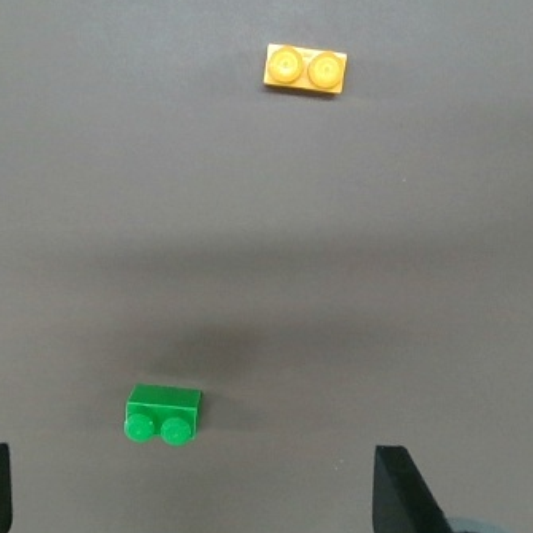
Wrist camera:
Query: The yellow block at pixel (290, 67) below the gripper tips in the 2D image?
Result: No.
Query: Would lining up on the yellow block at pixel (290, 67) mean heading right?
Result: Yes.
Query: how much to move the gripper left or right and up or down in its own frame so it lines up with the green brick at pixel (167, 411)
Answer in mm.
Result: 49 mm left, 134 mm down.
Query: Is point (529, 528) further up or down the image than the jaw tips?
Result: Down.
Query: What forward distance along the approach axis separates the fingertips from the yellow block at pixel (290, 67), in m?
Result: Around 0.324 m.
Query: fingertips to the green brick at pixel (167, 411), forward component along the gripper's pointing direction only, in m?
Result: Around 0.371 m.
